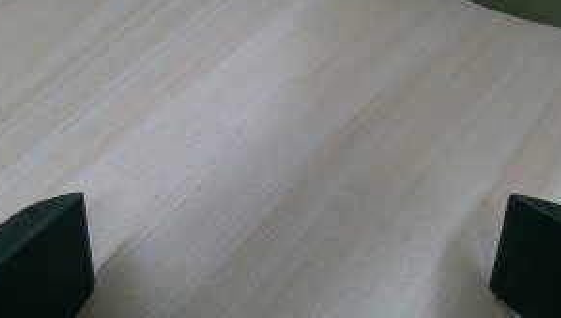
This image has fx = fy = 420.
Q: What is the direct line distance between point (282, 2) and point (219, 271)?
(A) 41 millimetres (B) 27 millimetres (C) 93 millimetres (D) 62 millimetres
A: C
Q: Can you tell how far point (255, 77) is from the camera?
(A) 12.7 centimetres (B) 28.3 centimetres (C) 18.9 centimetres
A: A
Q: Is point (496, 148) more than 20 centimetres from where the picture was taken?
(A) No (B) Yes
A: A
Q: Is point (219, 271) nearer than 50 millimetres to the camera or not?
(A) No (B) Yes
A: A
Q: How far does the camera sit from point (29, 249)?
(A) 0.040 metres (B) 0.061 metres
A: B
